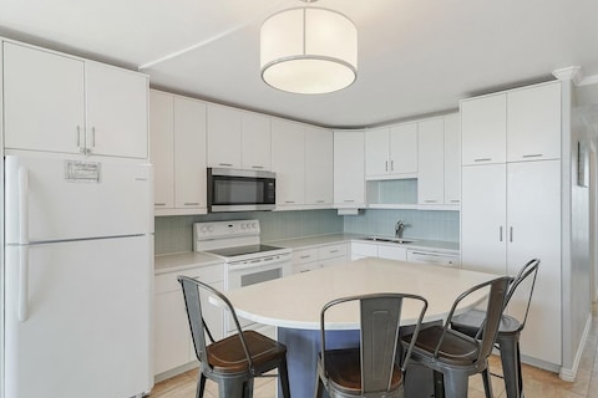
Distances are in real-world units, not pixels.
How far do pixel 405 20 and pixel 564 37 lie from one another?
1056 millimetres

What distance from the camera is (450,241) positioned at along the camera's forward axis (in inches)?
160

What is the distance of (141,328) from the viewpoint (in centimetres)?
255

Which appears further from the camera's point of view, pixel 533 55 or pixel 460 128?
pixel 460 128

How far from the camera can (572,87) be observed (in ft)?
8.50

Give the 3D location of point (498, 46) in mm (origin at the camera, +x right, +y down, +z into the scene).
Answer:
(1328, -1010, 2179)

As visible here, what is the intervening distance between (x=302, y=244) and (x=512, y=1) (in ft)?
10.1

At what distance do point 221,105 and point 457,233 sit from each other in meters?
3.08

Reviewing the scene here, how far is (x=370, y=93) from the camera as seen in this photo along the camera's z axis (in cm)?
329

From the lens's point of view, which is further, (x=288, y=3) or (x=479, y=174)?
(x=479, y=174)

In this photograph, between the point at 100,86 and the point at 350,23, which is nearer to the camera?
the point at 350,23

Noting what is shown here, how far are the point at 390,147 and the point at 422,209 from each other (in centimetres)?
89

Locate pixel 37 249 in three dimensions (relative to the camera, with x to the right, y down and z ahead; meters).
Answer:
(-1.52, 0.30, 2.13)

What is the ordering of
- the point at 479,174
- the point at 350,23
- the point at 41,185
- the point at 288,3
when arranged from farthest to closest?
the point at 479,174, the point at 41,185, the point at 288,3, the point at 350,23

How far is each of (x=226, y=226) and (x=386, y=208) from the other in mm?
2104

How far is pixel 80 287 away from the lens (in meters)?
2.28

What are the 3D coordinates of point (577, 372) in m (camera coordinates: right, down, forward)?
(2.30, 1.44, 2.67)

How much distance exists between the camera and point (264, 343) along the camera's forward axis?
69.5 inches

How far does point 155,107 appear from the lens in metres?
3.07

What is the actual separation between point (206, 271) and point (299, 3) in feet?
7.36

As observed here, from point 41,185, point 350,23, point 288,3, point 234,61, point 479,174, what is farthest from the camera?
point 479,174

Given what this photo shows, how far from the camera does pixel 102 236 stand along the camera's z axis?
237cm

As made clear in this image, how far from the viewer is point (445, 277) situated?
2106 millimetres
